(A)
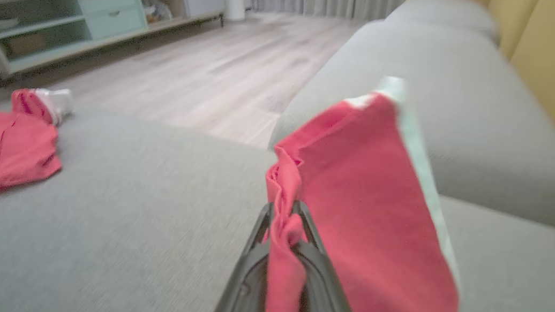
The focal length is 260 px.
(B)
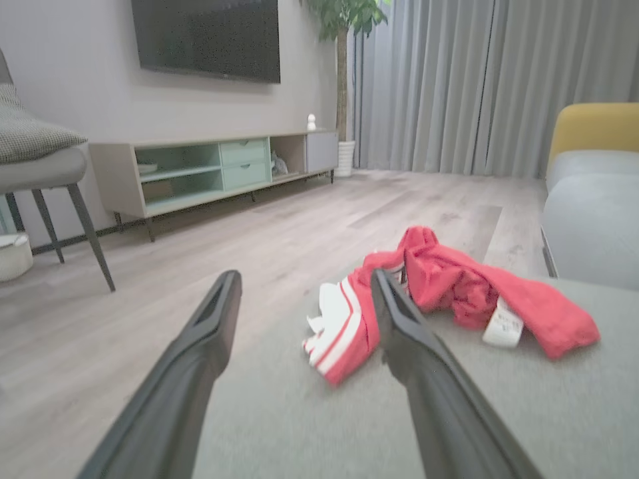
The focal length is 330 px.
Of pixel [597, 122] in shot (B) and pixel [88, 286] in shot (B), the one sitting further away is pixel [597, 122] in shot (B).
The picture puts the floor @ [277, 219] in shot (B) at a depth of 207.2 centimetres.
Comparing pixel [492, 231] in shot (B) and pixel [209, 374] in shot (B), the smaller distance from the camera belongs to pixel [209, 374] in shot (B).
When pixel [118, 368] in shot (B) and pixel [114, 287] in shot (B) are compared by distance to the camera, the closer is pixel [118, 368] in shot (B).
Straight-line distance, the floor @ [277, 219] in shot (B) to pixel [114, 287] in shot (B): 106.7 centimetres.
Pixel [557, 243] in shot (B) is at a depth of 107.4 centimetres.
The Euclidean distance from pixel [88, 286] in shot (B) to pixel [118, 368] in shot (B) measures 59.3 centimetres.
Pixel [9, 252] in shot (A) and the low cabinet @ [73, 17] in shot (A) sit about 209.3 centimetres from each other.
